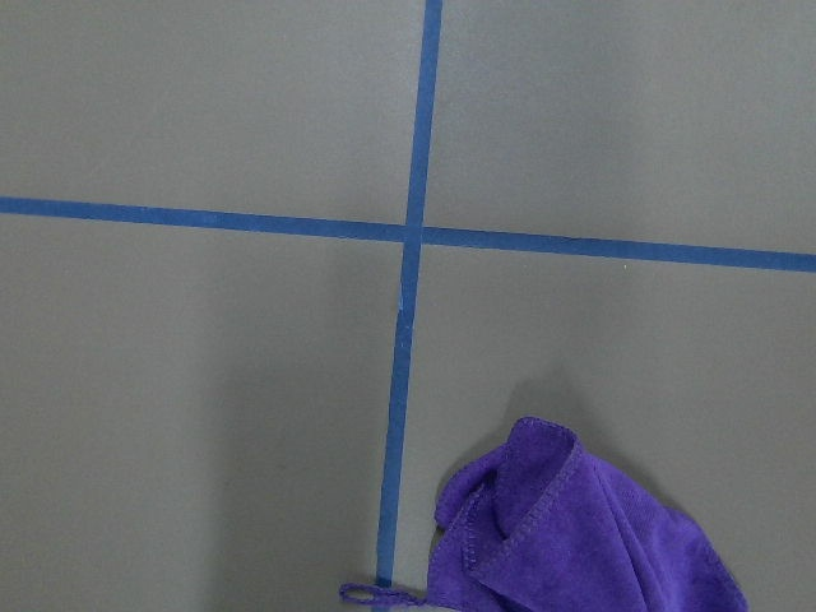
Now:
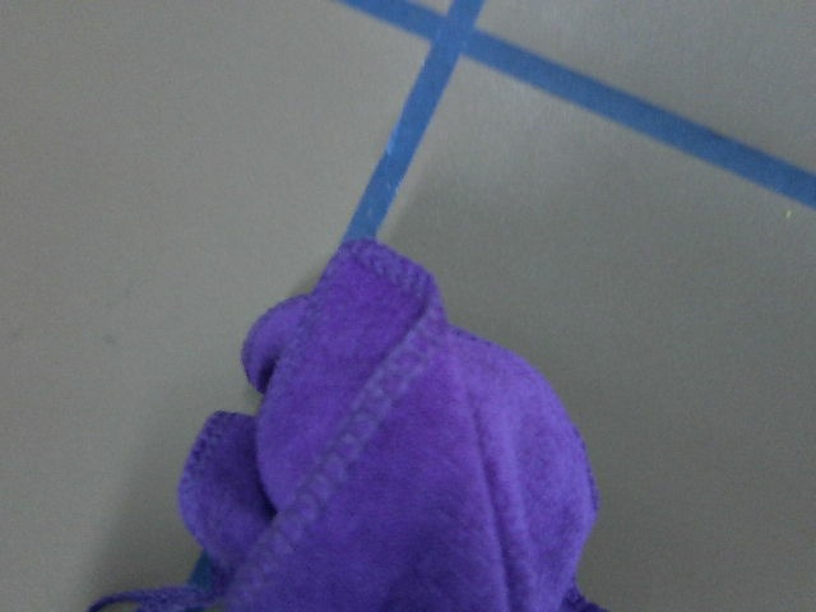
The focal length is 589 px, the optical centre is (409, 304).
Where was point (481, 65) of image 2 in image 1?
[434, 244]
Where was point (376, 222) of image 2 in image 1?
[408, 348]
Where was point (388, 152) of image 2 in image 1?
[400, 308]
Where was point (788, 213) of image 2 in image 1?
[625, 266]
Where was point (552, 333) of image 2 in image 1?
[524, 375]
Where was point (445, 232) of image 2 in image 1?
[447, 341]
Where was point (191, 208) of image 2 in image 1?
[303, 377]
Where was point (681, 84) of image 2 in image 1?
[543, 218]
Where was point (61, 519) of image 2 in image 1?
[292, 578]
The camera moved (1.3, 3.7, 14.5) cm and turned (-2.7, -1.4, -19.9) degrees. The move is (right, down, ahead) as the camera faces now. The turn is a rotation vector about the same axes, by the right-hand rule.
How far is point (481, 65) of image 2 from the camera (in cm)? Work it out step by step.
In image 1: (434, 244)
Lens distortion: small
Without the rotation = (434, 244) rotated by (2.7, 1.4, 19.9) degrees = (472, 231)
Disparity in y = 231 - 65 = 166 px
Pixels from centre = 231 - 304 = -73 px
Depth = (focal length · move down - pixels from centre · move ahead) / disparity = (589 · 3.7 - (-73) · 14.5) / 166 = (2179.3 - (-1058.5)) / 166 = 3237.8 / 166 = 19.5 cm
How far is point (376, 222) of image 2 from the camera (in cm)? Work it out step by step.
In image 1: (408, 348)
Lens distortion: small
Without the rotation = (408, 348) rotated by (2.7, 1.4, 19.9) degrees = (412, 320)
Disparity in y = 320 - 222 = 98 px
Pixels from centre = 320 - 304 = 16 px
Depth = (focal length · move down - pixels from centre · move ahead) / disparity = (589 · 3.7 - 16 · 14.5) / 98 = (2179.3 - 232) / 98 = 1947.3 / 98 = 19.9 cm
